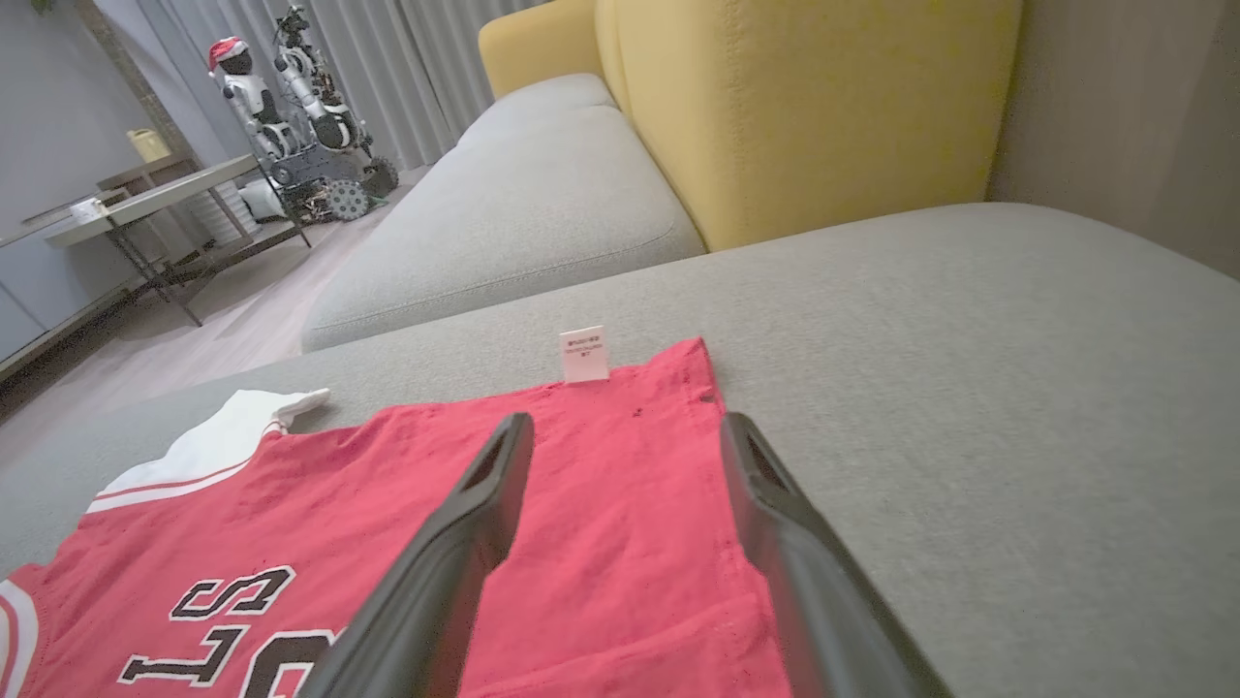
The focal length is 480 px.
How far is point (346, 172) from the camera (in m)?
2.60
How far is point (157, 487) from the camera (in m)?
0.32
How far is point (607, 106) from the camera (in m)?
1.47
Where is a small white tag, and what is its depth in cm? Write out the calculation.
Location: (583, 342)
Endpoints: (580, 329), (588, 380)
Apparent size = √((588 − 580)² + (380 − 329)²) = 52 px
Physical size ≈ 3.0 cm
Depth = focal length × physical size ÷ apparent size = 480 × 3.0 ÷ 52 = 27.7 cm
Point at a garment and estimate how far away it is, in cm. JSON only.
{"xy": [204, 585], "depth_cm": 23.7}
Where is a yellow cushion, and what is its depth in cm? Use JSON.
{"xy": [816, 110], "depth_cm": 45.6}
